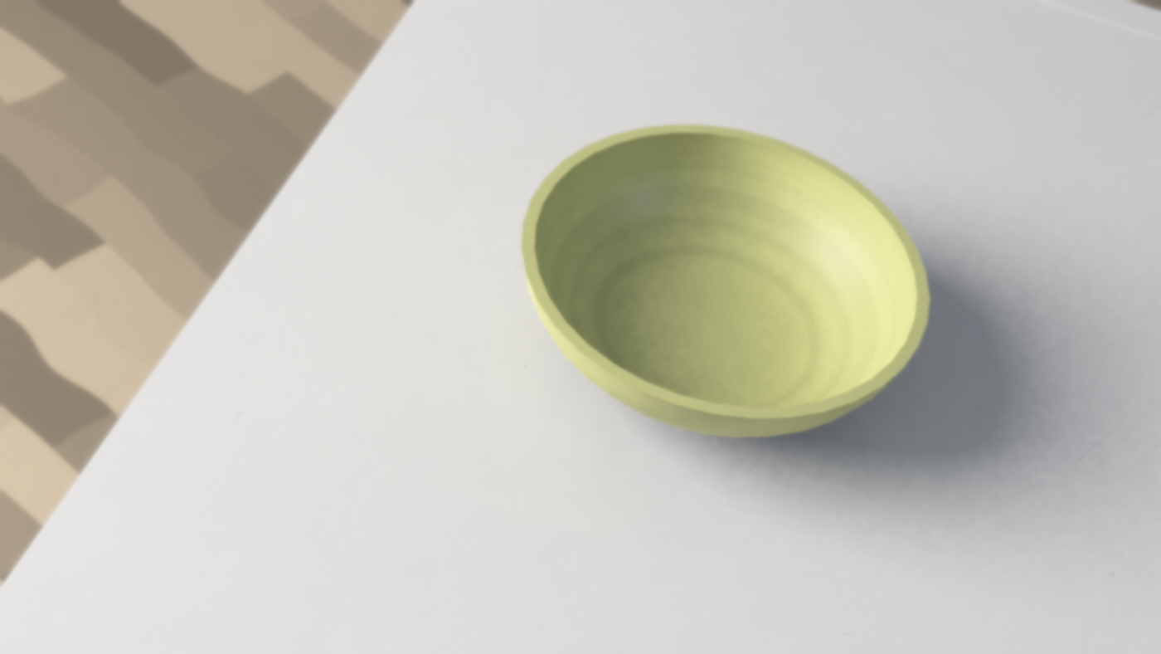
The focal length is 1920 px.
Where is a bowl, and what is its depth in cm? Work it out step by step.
Position in the image: (722, 279)
Edge pixels: (522, 231), (923, 332)
Span in pixels = sqrt((923 - 522)**2 + (332 - 231)**2) = 414 px
Real span ~ 9.3 cm
Distance from the camera = focal length * real span / span in pixels = 1920 * 9.3 / 414 = 43.1 cm
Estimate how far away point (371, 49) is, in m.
1.32
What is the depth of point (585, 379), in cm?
44.4
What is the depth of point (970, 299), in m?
0.48
